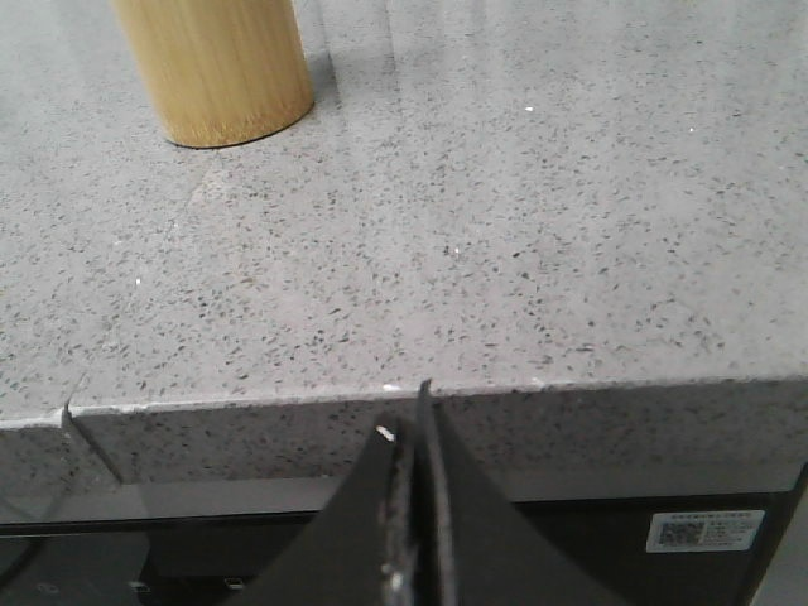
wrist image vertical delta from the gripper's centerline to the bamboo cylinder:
up by 2.6 inches
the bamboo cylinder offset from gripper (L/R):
left by 3.3 inches
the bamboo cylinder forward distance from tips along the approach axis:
7.8 inches
